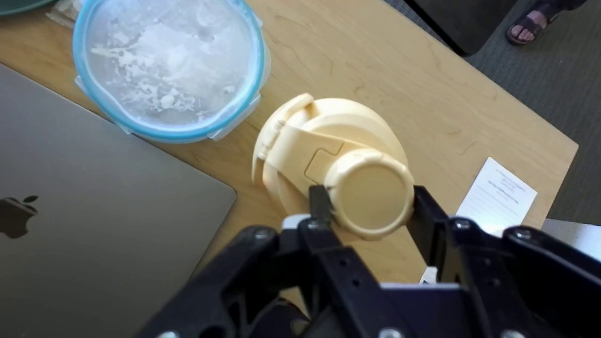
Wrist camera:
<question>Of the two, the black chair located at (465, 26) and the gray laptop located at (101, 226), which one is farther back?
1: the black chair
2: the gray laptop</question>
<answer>1</answer>
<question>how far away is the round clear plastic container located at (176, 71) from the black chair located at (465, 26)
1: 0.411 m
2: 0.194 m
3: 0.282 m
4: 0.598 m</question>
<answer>1</answer>
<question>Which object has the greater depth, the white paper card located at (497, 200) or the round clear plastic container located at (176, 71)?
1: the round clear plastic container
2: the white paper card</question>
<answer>2</answer>
